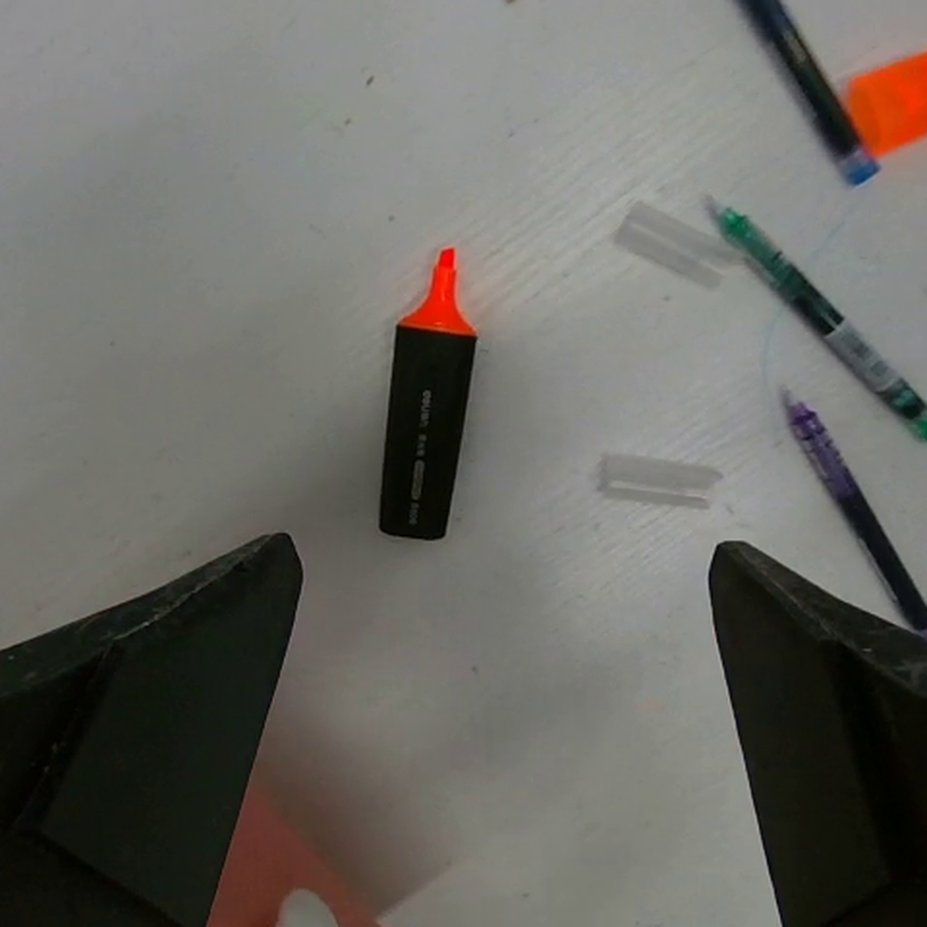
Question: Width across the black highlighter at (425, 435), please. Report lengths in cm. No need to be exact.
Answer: 3 cm

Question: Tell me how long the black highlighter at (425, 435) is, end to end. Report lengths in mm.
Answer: 100 mm

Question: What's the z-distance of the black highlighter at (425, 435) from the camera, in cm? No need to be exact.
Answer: 26 cm

